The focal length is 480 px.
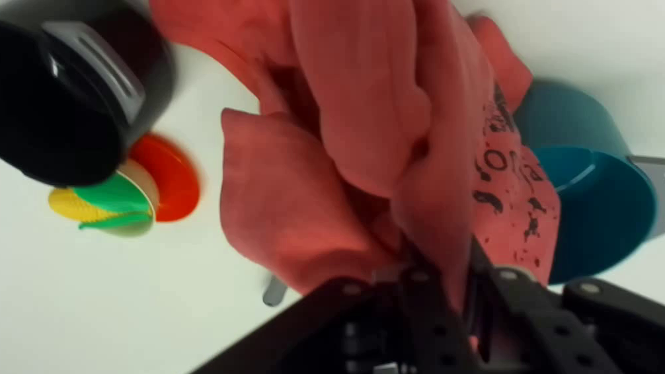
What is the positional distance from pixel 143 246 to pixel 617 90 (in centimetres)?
43.5

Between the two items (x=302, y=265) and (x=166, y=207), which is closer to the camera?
(x=302, y=265)

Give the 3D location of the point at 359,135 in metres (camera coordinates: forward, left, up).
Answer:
(0.147, -0.008, 0.016)

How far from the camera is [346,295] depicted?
117 millimetres

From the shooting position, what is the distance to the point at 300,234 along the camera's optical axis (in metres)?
0.162

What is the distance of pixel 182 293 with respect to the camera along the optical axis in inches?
21.35

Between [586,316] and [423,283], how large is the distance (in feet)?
0.127

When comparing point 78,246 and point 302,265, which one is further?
point 78,246

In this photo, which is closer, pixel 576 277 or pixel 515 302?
pixel 515 302

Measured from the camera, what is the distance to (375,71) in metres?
0.142

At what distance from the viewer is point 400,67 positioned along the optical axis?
0.464 feet

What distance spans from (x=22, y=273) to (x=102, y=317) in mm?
104

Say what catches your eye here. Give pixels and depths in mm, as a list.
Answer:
- teal pot (591, 202): 329 mm
- cloth (367, 84): 143 mm

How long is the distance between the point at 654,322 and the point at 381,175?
78 millimetres

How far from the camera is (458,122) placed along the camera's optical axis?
5.66 inches

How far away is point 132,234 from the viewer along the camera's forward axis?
41.2 centimetres

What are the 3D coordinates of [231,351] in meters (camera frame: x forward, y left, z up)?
(0.098, 0.020, -0.033)

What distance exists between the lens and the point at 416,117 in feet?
0.474
